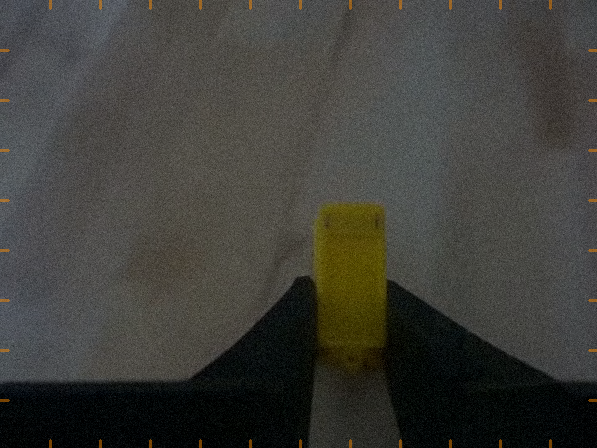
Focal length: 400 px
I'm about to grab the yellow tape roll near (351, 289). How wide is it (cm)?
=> 1.7cm
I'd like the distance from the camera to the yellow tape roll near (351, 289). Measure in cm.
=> 9.6cm
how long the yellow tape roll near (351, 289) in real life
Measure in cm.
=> 4.1cm
